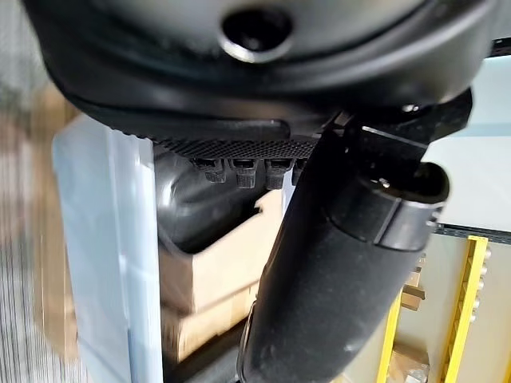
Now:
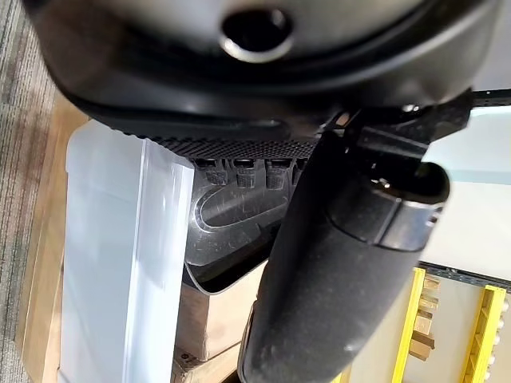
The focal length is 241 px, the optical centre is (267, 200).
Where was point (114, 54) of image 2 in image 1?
on the gripper
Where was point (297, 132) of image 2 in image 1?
on the gripper
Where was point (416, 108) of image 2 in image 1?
on the gripper
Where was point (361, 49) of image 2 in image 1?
on the gripper
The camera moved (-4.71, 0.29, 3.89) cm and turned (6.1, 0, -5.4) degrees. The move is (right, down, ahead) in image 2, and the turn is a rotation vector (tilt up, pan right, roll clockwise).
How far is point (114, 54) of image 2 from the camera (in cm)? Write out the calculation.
Same point in image 1: it moves with the camera, so can't triangulate
Depth ≈ 4.8 cm
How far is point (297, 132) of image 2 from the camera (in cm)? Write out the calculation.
Same point in image 1: it moves with the camera, so can't triangulate
Depth ≈ 6.8 cm
